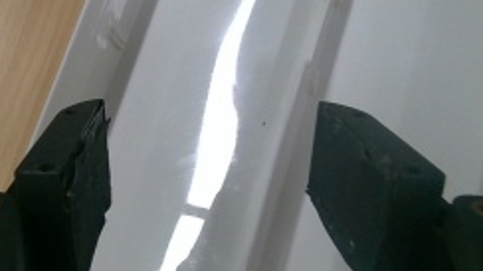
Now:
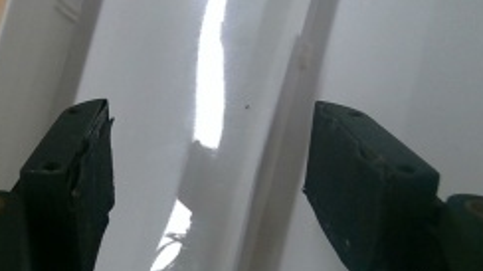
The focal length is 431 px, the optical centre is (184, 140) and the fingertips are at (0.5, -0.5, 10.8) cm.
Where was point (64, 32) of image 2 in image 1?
[112, 58]
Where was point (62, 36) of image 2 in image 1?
[110, 61]
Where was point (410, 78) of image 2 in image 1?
[403, 104]
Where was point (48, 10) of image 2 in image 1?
[103, 38]
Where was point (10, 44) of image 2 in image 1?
[69, 62]
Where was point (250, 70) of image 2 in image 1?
[267, 93]
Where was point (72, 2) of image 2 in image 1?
[121, 33]
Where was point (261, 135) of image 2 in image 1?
[274, 147]
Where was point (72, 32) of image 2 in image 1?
[118, 59]
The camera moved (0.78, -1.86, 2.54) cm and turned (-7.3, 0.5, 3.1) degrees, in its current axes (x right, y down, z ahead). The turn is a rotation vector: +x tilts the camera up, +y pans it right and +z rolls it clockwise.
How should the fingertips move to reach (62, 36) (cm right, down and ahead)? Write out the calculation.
In image 1: (110, 61)
Lens distortion: small
Corrected for the turn = (110, 61) rotated by (7.3, -0.5, -3.1) degrees = (98, 7)
Disparity in x = 98 − 62 = 36 px
Pixels from centre = 98 − 184 = -86 px
Depth = (focal length × move right − pixels from centre × move ahead) ÷ disparity = (431 × 0.78 − (-86) × 2.54) ÷ 36 = (336.18 − (-218.44)) ÷ 36 = 554.62 ÷ 36 = 15.4 cm
Right of the camera = (x − centre x) × depth ÷ focal length = (62 − 184) × 15.4 ÷ 431 = -4.4 cm
Down from the camera = (y − centre y) × depth ÷ focal length = (36 − 140) × 15.4 ÷ 431 = -3.7 cm
From the fingertips = (right, down, depth) − fingertips = (-4.4, -3.7, 15.4) − (0.5, -0.5, 10.8) = (-4.9, -3.2, 4.6) cm
Between the fingers? no
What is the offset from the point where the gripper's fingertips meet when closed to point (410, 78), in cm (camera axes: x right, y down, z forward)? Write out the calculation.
In image 1: (403, 104)
Lens distortion: small
Corrected for the turn = (403, 104) rotated by (7.3, -0.5, -3.1) degrees = (399, 36)
Disparity in y = 36 − 78 = -42 px
Pixels from centre = 36 − 140 = -104 px
Depth = (focal length × move down − pixels from centre × move ahead) ÷ disparity = (431 × (-1.86) − (-104) × 2.54) ÷ (-42) = (-801.66 − (-264.16)) ÷ (-42) = -537.5 ÷ (-42) = 12.8 cm
Right of the camera = (x − centre x) × depth ÷ focal length = (410 − 184) × 12.8 ÷ 431 = 6.7 cm
Down from the camera = (y − centre y) × depth ÷ focal length = (78 − 140) × 12.8 ÷ 431 = -1.8 cm
From the fingertips = (right, down, depth) − fingertips = (6.7, -1.8, 12.8) − (0.5, -0.5, 10.8) = (6.2, -1.3, 2.0) cm
Between the fingers? no
